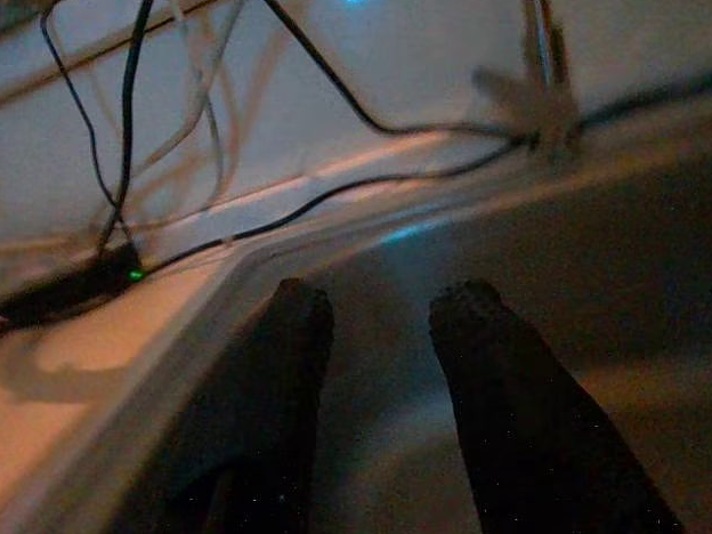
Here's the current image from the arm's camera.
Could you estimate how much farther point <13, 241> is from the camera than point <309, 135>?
8.4 cm.
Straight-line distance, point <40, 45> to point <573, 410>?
48.9 cm.
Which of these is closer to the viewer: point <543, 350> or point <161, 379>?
Point <543, 350>.
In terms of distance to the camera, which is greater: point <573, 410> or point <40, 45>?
Point <40, 45>.
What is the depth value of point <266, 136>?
42.5 cm.
